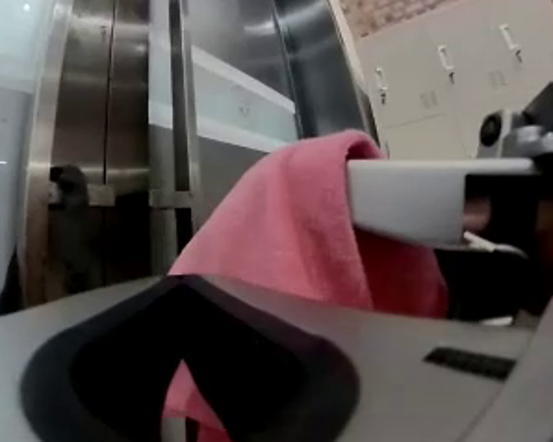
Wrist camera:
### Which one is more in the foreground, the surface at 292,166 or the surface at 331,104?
The surface at 292,166.

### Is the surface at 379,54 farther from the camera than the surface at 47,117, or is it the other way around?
The surface at 379,54.

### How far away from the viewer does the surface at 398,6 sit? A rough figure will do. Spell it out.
One thousand four hundred seven millimetres.

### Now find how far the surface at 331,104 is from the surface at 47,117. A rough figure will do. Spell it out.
One thousand fifty-four millimetres.

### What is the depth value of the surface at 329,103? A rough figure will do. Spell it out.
One thousand ninety-two millimetres.

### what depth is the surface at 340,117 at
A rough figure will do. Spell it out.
One thousand eighty-seven millimetres.

